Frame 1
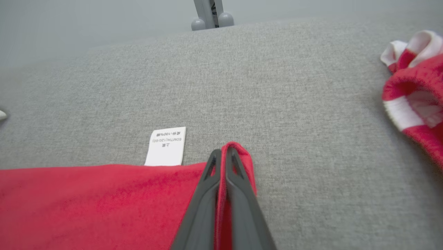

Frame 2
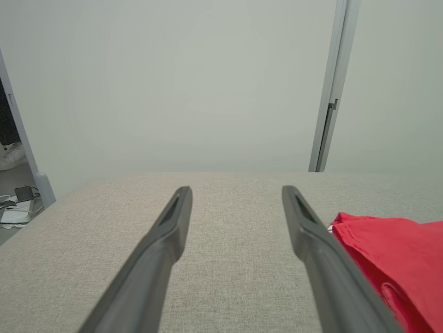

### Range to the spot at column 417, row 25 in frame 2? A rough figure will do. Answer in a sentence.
The distance between the lens and the spot at column 417, row 25 in frame 2 is 24 inches.

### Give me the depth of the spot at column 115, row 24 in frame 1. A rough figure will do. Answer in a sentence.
The z-distance from the camera to the spot at column 115, row 24 in frame 1 is 18 inches.

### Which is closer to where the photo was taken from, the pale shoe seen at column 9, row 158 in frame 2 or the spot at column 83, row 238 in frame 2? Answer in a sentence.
In the comparison between the pale shoe seen at column 9, row 158 in frame 2 and the spot at column 83, row 238 in frame 2, the closer to the camera is the spot at column 83, row 238 in frame 2.

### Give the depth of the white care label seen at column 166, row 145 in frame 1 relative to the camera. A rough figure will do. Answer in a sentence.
The distance between the lens and the white care label seen at column 166, row 145 in frame 1 is 5 inches.

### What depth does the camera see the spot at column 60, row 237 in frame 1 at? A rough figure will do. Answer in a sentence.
The camera sees the spot at column 60, row 237 in frame 1 at a depth of 4 inches.

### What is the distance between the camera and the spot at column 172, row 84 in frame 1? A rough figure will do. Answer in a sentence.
The spot at column 172, row 84 in frame 1 appears at a camera distance of 6 inches.

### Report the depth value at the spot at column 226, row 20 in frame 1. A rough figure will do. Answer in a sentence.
The spot at column 226, row 20 in frame 1 has a depth from the camera of 17 inches.

